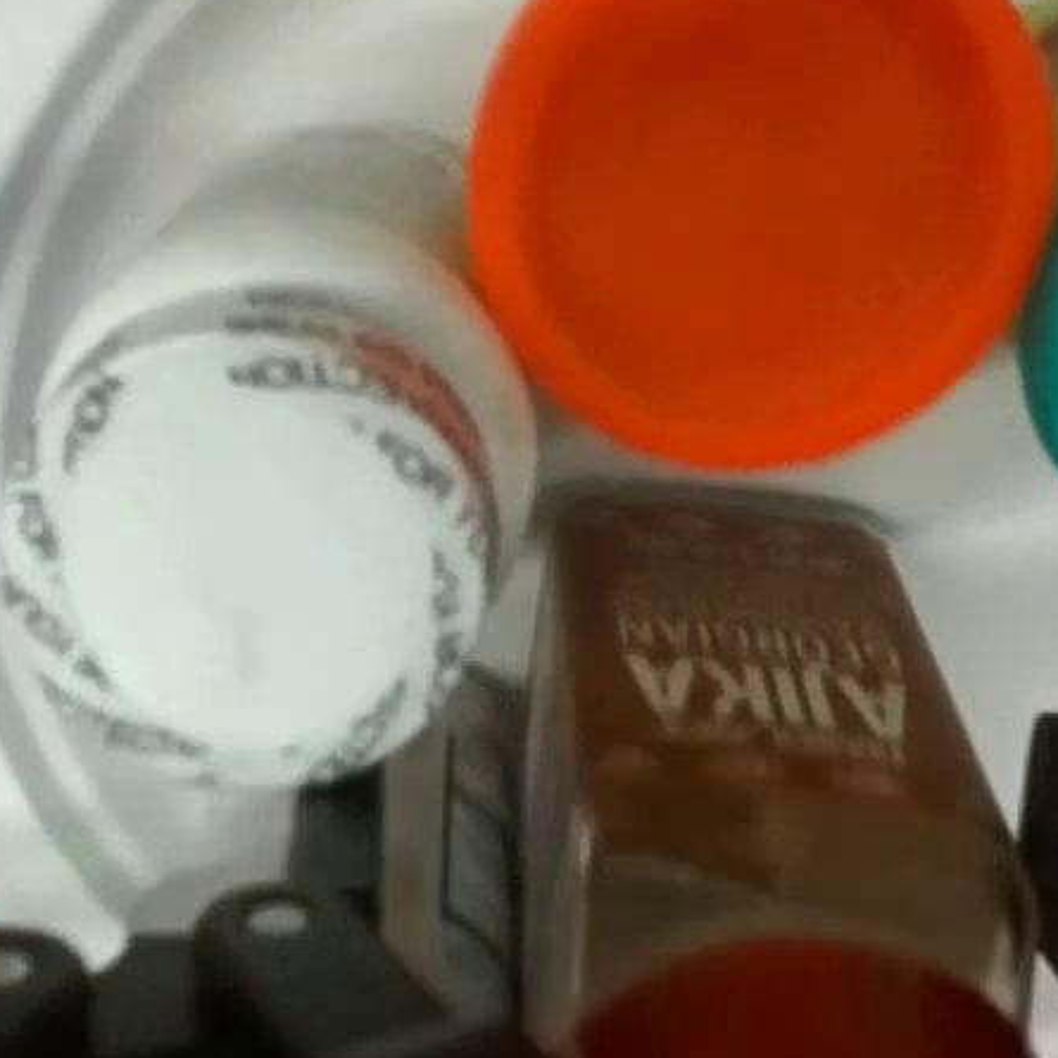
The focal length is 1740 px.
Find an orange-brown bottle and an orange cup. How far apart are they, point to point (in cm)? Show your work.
Orange-brown bottle: pixel (781, 897), depth ≈ 14.7 cm
Orange cup: pixel (759, 148), depth ≈ 15.1 cm
Gap in the image plane ≈ 6.4 cm
Depth gap = 15.1 − 14.7 = 0.4 cm
Distance = √(gap in the image plane² + depth gap²) = √(6.4² + 0.4²) = 6.4 cm
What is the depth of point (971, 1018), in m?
0.139
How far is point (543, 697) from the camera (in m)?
0.198
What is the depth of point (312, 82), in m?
0.200
